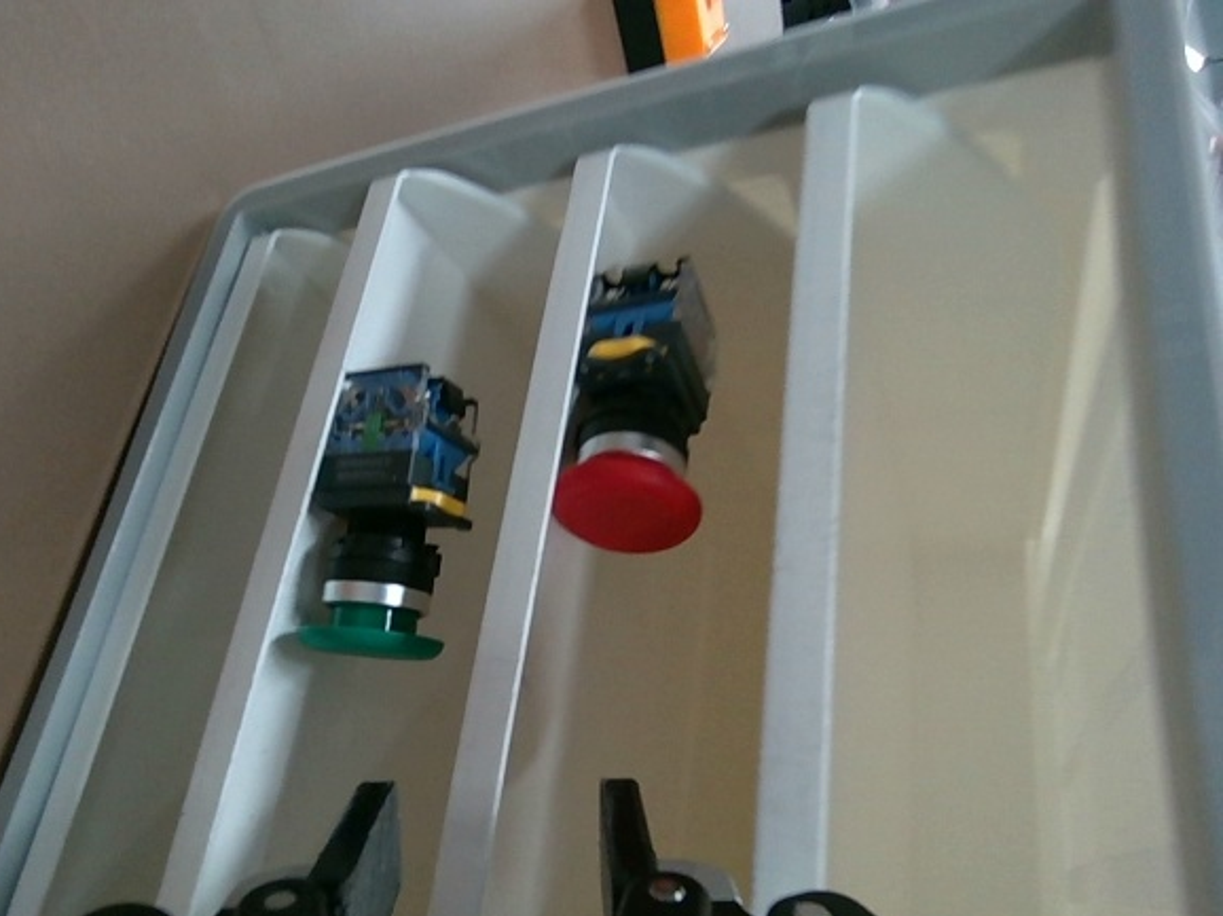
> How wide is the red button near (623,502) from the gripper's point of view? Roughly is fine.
~0.04 m
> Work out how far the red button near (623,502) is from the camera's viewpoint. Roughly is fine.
~0.20 m
